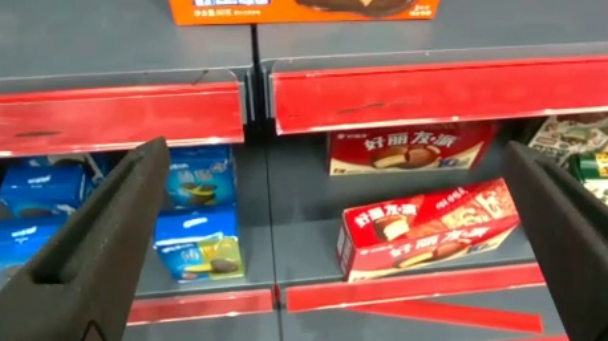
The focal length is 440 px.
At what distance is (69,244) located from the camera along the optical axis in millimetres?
84

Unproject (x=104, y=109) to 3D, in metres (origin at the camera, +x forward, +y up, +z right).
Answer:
(0.270, 0.038, -0.124)

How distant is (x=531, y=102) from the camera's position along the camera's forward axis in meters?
0.298

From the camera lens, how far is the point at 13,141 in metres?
0.273

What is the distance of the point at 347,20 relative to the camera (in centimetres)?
29.6

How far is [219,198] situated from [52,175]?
212mm

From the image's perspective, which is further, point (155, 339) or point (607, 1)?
point (155, 339)

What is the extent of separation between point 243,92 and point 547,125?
506 millimetres

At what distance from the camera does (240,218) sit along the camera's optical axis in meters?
0.661

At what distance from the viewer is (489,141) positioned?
25.97 inches

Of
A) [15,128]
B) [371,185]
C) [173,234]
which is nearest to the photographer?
[15,128]

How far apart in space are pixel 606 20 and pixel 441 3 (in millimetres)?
118

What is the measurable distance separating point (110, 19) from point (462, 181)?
1.876ft

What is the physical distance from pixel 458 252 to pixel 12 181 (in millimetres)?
598

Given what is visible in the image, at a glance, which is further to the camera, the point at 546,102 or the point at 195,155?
the point at 195,155

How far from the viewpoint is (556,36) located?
29.4 centimetres

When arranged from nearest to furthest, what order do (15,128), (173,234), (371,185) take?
(15,128) < (173,234) < (371,185)

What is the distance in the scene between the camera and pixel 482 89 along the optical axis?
0.289m

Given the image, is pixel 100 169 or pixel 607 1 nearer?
pixel 607 1

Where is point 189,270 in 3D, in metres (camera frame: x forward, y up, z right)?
(0.572, -0.131, -0.150)

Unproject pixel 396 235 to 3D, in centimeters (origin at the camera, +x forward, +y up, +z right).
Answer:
(54.0, -8.1, 11.5)

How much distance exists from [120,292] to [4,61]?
0.817ft

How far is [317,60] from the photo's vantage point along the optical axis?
280 mm
